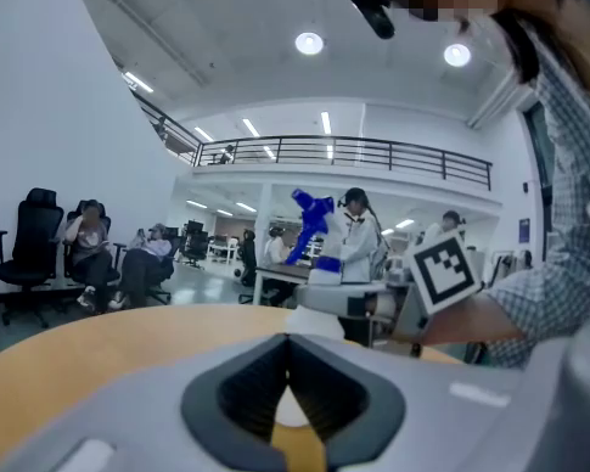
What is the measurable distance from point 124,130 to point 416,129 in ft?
16.502

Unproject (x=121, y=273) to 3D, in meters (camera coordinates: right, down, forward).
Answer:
(-1.567, 0.318, 1.218)

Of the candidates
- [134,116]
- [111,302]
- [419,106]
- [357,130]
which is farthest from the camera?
[357,130]

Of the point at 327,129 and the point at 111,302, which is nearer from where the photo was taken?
the point at 111,302

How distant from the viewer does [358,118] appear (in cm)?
417.1

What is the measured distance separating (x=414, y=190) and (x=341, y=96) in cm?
244.1

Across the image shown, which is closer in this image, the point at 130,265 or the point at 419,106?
the point at 130,265

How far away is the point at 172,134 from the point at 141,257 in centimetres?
329.4

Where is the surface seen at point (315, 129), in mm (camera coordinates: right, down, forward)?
(617, -2968, 4788)

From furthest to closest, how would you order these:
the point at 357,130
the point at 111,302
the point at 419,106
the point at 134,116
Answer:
the point at 357,130
the point at 419,106
the point at 134,116
the point at 111,302

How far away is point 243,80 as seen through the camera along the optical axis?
359.7 cm

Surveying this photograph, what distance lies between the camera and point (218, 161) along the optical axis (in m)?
4.041

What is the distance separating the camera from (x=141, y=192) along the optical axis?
5.724ft

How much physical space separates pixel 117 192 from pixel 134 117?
3.040 feet

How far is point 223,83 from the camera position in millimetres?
3656

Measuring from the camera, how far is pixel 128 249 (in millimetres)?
1297

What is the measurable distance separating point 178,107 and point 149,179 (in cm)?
392.4

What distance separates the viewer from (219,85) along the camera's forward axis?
3689 mm

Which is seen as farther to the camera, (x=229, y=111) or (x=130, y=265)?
(x=229, y=111)

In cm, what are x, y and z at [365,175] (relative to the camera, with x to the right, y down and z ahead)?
(123.3, -105.0, 308.1)

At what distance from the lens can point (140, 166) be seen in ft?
5.523

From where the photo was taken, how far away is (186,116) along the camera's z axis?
4078 mm

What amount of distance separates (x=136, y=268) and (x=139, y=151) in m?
1.423
